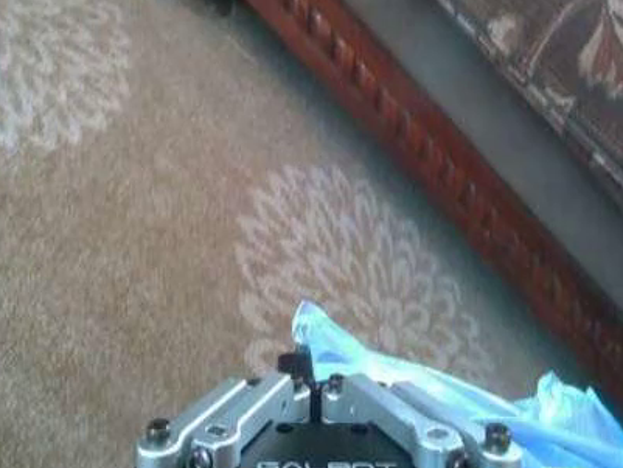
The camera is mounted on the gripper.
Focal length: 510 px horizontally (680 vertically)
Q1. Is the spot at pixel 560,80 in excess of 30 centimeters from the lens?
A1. Yes.

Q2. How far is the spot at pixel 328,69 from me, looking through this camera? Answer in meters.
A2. 0.698 meters.

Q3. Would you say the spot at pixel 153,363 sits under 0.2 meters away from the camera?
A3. No.

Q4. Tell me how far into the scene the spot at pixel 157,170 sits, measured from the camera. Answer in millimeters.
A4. 555 millimeters.

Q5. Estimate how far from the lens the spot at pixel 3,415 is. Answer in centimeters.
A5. 35.4 centimeters.

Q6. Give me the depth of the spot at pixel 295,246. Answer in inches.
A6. 25.0 inches.

